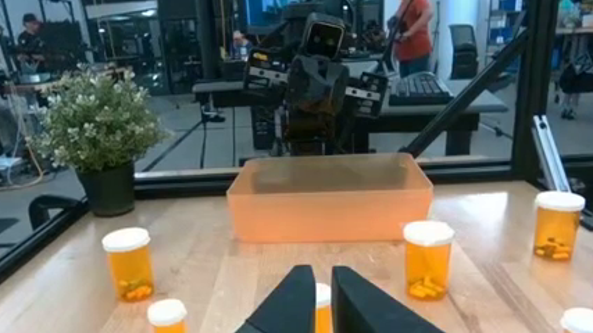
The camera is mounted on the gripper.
(1) The distance from the gripper fingertips to the orange bin @ 342,197 is what (centimeters)?
Solution: 42.1 centimetres
(2) The distance from the gripper fingertips to the round white cap @ 586,322 is what (centimeters)?
Solution: 25.7 centimetres
